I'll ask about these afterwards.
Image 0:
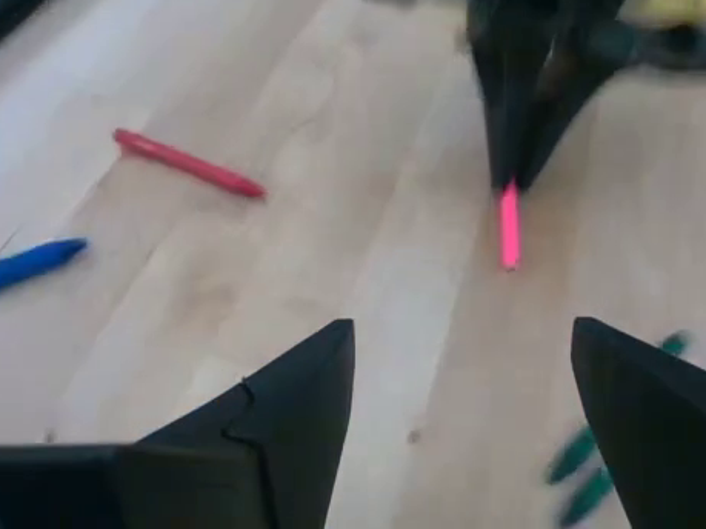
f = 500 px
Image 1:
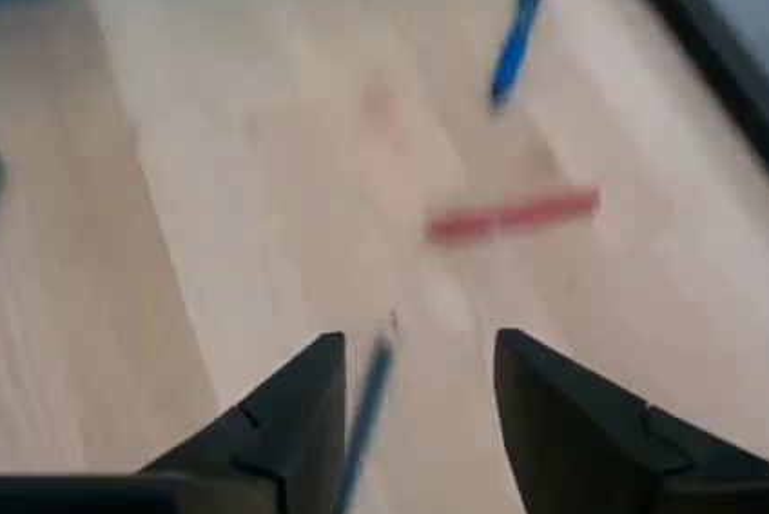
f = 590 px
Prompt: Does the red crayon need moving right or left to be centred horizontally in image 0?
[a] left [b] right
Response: b

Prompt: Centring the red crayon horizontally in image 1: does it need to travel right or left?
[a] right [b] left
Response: b

